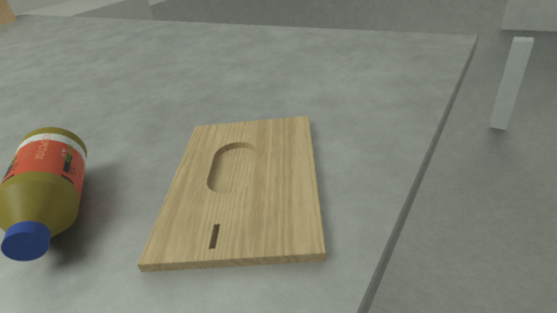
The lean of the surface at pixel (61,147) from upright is 45°.
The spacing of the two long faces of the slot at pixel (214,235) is 0.6 cm.
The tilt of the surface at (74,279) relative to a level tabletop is 0°.
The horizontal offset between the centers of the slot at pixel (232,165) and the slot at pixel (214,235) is 9.7 cm.
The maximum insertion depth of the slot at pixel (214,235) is 0.9 cm.
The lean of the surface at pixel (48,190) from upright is 37°.
